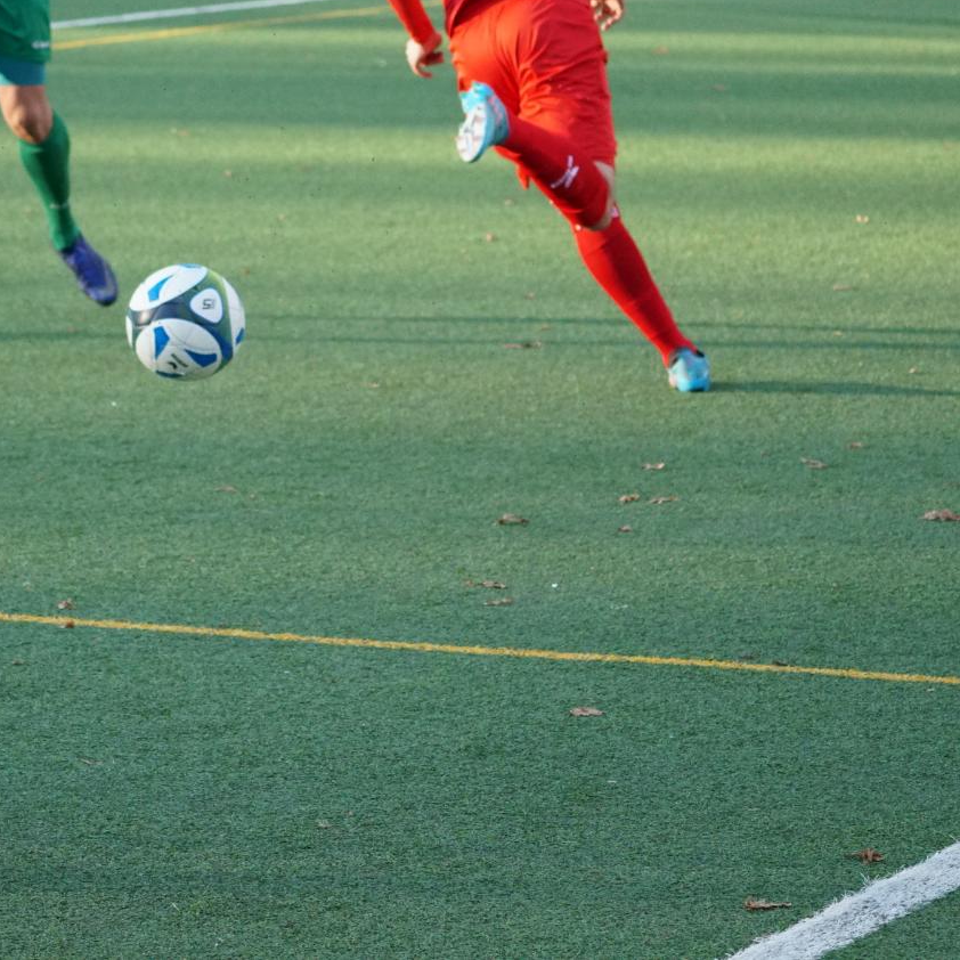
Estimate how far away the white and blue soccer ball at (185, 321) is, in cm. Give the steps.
Opposite edges: (126, 321), (246, 321)
Physical size ≈ 25.0 cm
Apparent size = 246 − 126 = 120 px
Focal length ≈ 5040 px
Depth = focal length × physical size ÷ apparent size = 5040 × 25.0 ÷ 120 = 1050.0 cm
